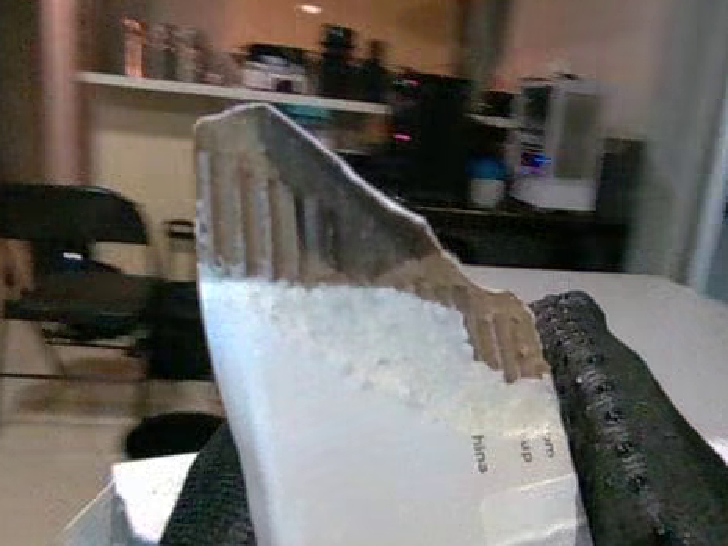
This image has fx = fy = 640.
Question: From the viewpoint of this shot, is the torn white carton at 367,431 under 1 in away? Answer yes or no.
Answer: no

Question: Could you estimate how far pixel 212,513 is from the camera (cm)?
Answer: about 6.4 cm

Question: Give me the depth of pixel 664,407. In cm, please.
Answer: about 6.8 cm

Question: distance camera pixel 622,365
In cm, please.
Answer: about 7.3 cm

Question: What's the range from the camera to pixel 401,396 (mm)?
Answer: about 65 mm

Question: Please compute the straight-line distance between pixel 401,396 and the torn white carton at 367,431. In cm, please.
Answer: about 0.5 cm

